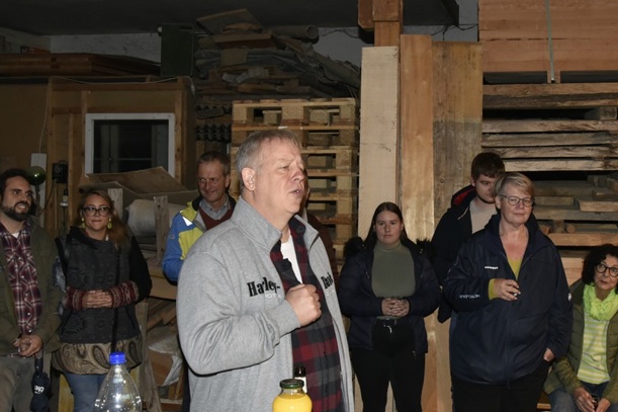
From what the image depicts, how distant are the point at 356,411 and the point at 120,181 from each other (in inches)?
129

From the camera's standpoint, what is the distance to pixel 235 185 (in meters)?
7.21

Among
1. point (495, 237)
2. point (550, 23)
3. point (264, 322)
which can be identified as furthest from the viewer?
point (550, 23)

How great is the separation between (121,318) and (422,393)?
2132 mm

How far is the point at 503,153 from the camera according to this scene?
592cm

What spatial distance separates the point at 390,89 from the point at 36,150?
619 cm

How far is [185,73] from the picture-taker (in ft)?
32.4

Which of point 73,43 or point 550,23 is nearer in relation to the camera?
point 550,23

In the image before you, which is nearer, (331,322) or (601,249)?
(331,322)

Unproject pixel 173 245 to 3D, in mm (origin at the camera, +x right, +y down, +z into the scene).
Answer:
(-892, 257, 5340)

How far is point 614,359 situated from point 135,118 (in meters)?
6.90

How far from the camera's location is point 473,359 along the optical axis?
186 inches

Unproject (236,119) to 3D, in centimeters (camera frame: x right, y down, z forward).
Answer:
(-65, -79, 716)

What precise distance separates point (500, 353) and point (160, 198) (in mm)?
3490

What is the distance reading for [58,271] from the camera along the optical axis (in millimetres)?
5508

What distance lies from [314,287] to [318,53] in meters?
8.27

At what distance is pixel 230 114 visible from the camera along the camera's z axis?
1029 cm

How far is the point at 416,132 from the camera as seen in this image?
5752 mm

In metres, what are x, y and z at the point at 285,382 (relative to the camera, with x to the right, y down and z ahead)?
(-0.06, 0.50, 2.25)

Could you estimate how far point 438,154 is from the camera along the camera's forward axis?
586 cm

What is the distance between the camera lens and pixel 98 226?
546 cm

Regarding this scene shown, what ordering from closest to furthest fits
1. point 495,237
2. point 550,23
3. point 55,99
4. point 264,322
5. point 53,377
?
point 264,322 → point 495,237 → point 550,23 → point 53,377 → point 55,99
